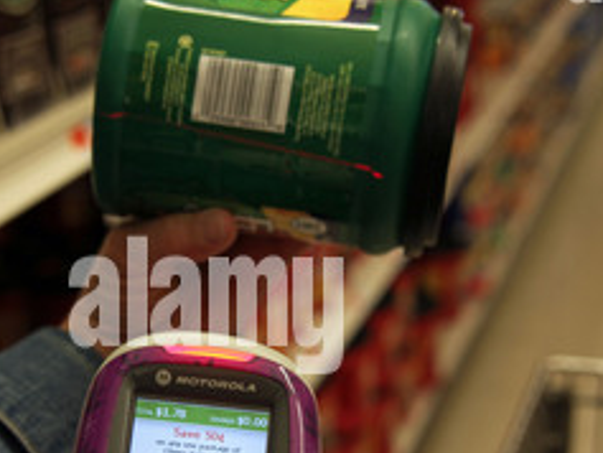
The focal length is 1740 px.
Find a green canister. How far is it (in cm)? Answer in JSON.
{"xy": [278, 108], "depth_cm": 78.9}
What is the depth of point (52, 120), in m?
1.252
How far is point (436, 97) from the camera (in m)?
0.790
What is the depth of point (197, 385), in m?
0.738
